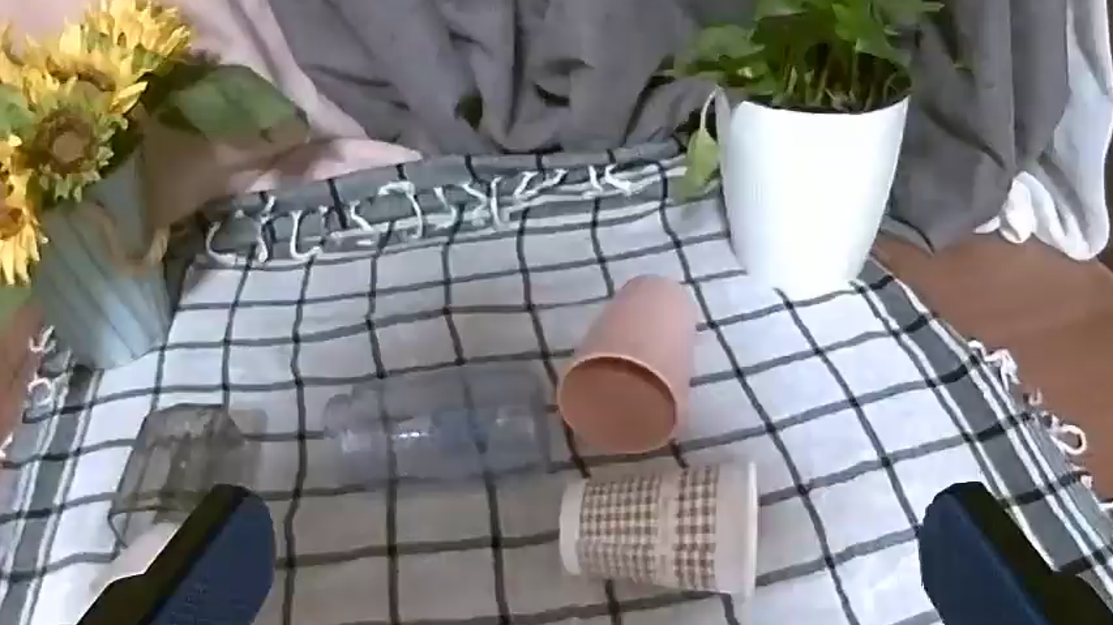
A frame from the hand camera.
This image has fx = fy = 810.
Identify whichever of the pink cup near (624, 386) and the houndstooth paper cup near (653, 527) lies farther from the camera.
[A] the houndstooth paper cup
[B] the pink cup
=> [B] the pink cup
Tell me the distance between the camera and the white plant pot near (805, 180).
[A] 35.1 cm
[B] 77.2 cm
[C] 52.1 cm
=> [C] 52.1 cm
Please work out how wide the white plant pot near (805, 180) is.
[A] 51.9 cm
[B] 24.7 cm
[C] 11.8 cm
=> [C] 11.8 cm
